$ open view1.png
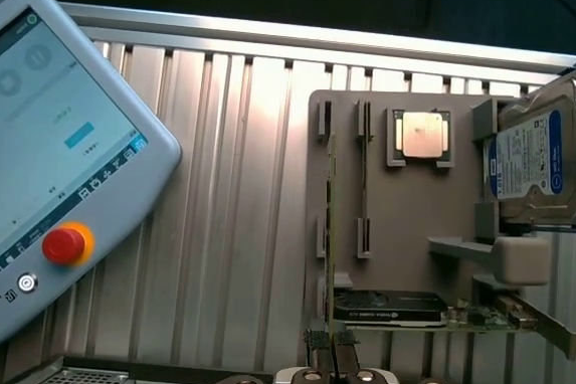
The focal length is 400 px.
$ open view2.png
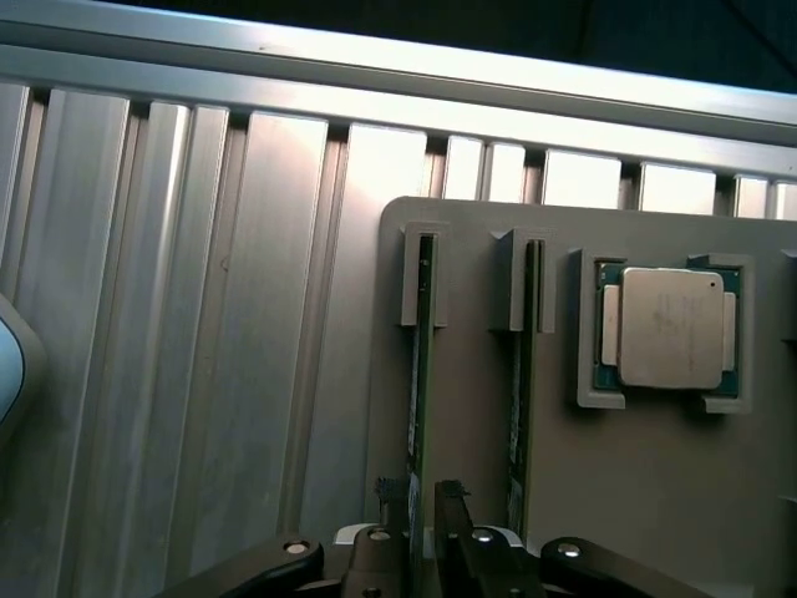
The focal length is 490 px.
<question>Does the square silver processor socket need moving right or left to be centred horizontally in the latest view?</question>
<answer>Left</answer>
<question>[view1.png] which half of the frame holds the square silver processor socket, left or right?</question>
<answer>Right</answer>
